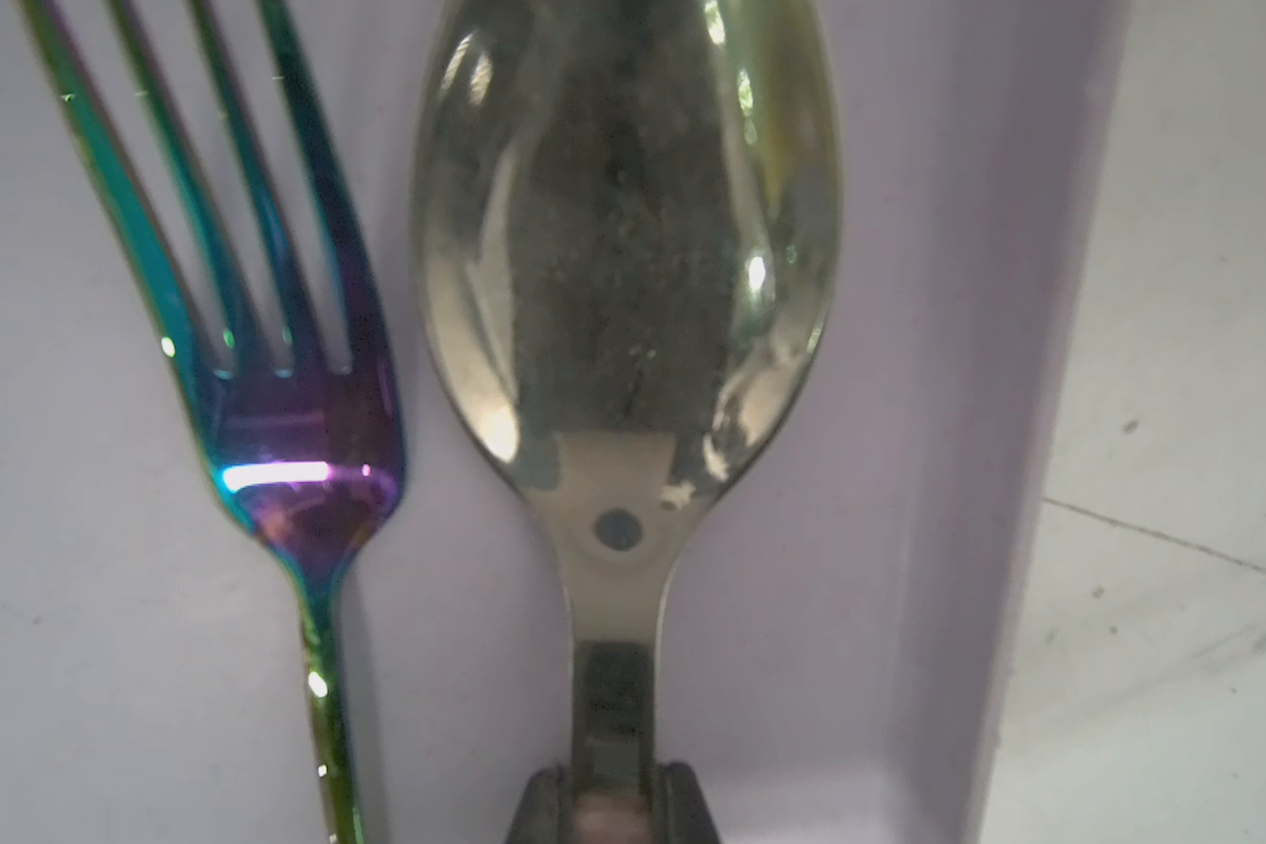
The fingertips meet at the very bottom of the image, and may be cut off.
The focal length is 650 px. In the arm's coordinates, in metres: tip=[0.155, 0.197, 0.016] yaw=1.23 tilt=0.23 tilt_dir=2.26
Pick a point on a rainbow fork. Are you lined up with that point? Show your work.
Rainbow fork: pixel (303, 456)
Going straight down, the gripper lands at: (623, 802)
Offset right in the image ~ -0.038 m
Offset up in the image ~ 0.052 m
Image right, in the arm's axes = (cos(yaw), sin(yaw)) = (cos(1.23), sin(1.23)) = (0.334, 0.942)
Image up, in the arm's axes = (-sin(yaw), cos(yaw)) = (-0.942, 0.334)
Move = offset right * image right + offset up * image up = -0.038 * (0.334, 0.942) + 0.052 * (-0.942, 0.334) = (-0.062, -0.018) m
Goal = tip + move = (0.155, 0.197) + (-0.062, -0.018) = (0.093, 0.179) m
Length of the move = sqrt((-0.062)**2 + (-0.018)**2) = 0.065 m
Lined up (within 0.02 m)? 0.065 >= 0.02, so no
